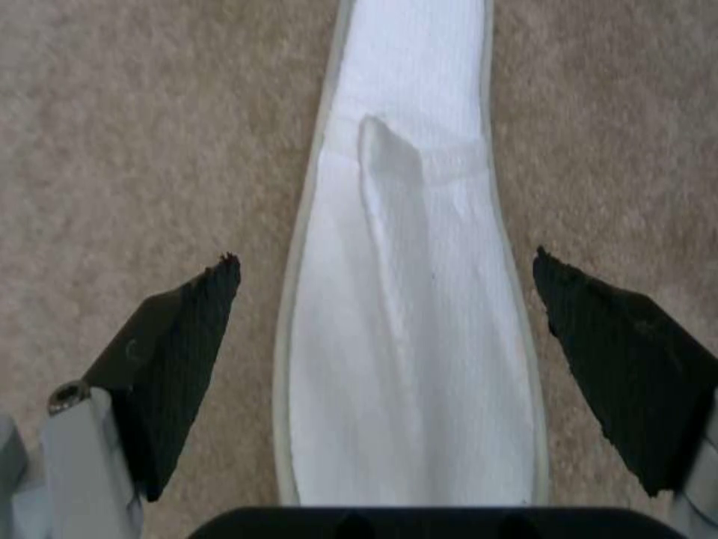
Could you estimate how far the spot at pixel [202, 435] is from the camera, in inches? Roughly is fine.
6 in
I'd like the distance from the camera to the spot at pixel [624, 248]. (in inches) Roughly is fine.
8 in
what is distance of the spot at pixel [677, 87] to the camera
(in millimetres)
224 mm
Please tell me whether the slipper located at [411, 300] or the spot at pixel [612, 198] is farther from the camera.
the spot at pixel [612, 198]
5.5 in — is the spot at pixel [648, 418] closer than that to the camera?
yes
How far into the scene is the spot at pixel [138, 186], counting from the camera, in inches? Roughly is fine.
7 in
